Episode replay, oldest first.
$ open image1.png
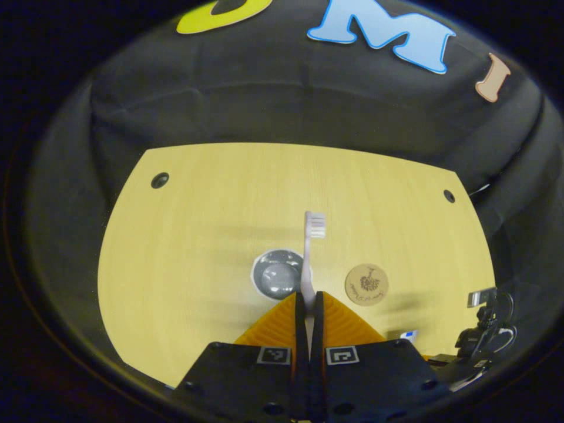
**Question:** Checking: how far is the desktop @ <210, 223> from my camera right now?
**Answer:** 39.8 cm

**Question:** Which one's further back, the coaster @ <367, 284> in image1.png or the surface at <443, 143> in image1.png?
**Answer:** the surface at <443, 143> in image1.png

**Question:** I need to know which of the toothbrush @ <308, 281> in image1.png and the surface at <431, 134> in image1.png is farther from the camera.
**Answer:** the surface at <431, 134> in image1.png

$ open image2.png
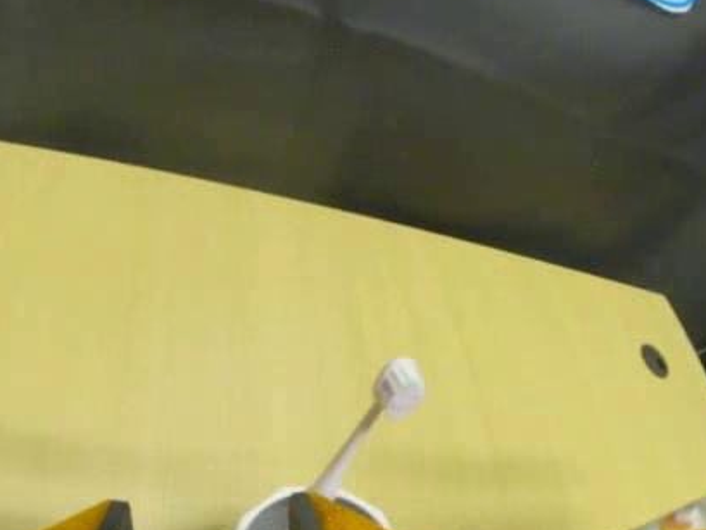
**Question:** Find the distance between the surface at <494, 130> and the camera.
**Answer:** 65.1 cm

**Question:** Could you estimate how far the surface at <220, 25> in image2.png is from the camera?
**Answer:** 50.5 cm

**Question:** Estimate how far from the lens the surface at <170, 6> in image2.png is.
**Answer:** 47.8 cm

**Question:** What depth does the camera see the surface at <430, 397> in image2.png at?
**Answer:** 44.1 cm

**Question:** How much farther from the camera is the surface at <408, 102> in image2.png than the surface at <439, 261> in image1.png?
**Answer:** 27.0 cm

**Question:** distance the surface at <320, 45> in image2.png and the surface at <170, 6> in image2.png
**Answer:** 16.4 cm

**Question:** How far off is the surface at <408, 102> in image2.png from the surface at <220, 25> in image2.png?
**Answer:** 23.2 cm

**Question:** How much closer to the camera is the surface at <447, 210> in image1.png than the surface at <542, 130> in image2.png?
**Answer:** 23.1 cm

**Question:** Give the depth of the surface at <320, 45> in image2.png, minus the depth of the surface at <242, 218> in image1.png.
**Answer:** 13.5 cm

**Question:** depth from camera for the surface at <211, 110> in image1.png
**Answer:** 50.7 cm

